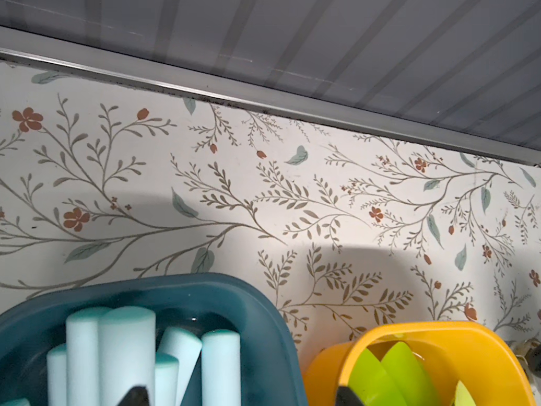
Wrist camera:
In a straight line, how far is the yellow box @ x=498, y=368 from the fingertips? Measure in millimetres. Distance is 255 mm.
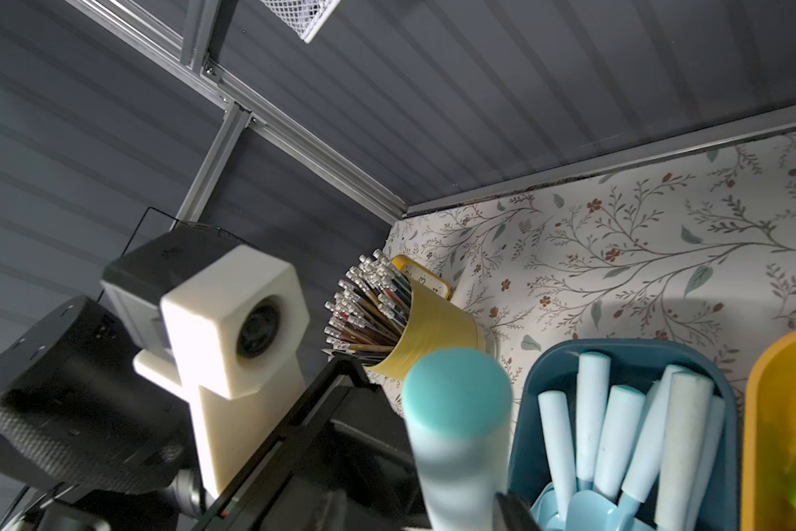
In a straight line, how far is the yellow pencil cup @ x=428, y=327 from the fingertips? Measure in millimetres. Distance is 323 mm.
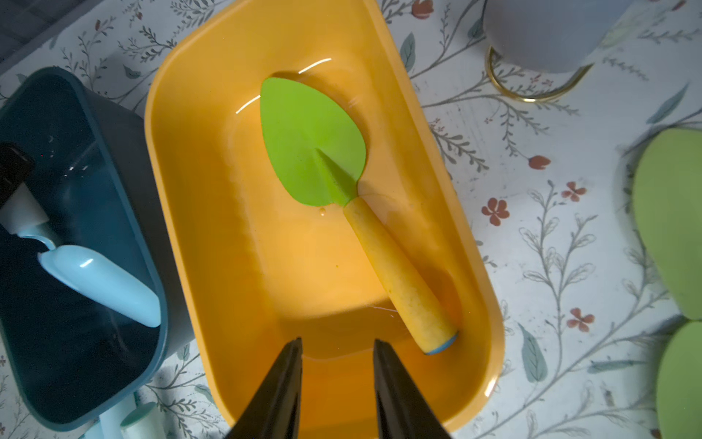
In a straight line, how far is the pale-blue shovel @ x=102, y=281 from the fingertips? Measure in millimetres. Distance is 204 mm.
